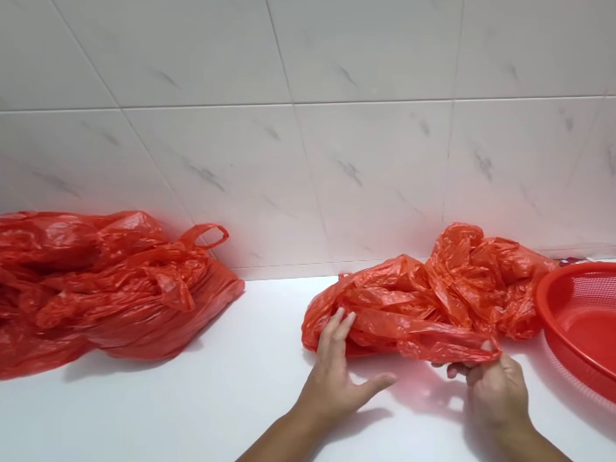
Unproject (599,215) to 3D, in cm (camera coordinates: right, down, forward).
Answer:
(66.8, -5.8, 48.8)

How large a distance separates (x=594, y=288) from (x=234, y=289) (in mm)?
740

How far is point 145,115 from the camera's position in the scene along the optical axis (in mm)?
550

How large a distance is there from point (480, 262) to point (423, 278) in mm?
122

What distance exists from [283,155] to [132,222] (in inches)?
12.16

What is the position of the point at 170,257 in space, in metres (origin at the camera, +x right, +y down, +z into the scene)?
(-0.223, 0.065, 0.565)

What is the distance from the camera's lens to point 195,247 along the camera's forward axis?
2.053ft

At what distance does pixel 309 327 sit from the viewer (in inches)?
16.47

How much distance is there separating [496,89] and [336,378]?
23.34 inches

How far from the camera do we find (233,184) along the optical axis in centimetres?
58.9

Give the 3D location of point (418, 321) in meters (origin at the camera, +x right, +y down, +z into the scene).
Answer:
(0.130, 0.146, 0.300)

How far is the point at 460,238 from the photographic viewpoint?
0.43m

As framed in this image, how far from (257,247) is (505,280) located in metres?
0.53

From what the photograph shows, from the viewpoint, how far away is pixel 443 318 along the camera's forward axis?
1.158ft

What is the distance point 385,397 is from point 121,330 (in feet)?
1.32

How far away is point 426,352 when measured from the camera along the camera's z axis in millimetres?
264

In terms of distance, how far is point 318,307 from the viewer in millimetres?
438

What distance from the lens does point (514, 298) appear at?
366 mm
